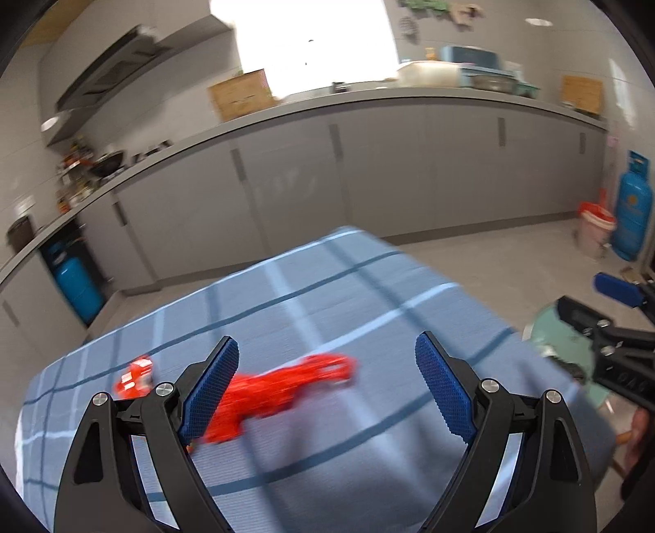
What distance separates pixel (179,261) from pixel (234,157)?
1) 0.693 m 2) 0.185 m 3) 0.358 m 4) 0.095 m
1)
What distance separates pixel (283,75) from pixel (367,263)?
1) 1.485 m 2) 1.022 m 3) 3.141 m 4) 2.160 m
1)
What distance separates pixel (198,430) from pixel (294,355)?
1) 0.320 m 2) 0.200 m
2)
